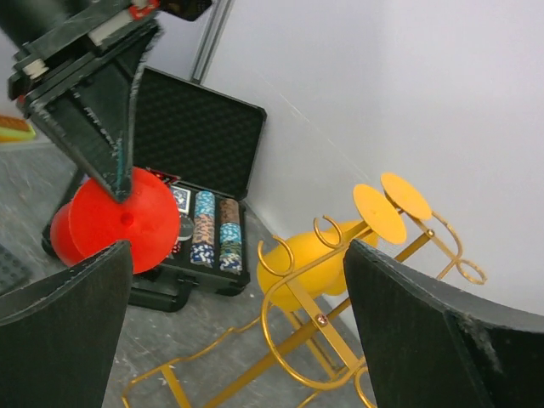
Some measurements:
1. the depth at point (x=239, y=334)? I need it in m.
0.611 m
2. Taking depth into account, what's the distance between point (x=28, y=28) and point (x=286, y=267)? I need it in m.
0.328 m
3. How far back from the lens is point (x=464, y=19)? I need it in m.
0.548 m
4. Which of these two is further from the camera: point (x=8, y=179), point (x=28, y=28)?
point (x=8, y=179)
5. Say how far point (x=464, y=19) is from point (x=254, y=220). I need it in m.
0.526 m
